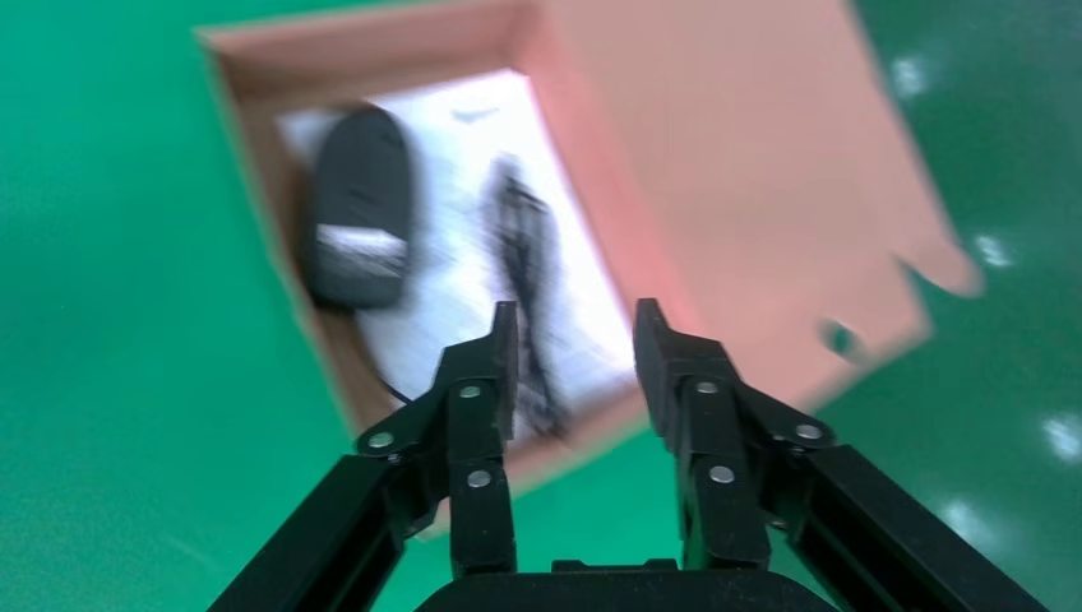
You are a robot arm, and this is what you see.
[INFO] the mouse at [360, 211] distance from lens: 28.4 centimeters.
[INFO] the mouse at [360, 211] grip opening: 5.4 centimeters.
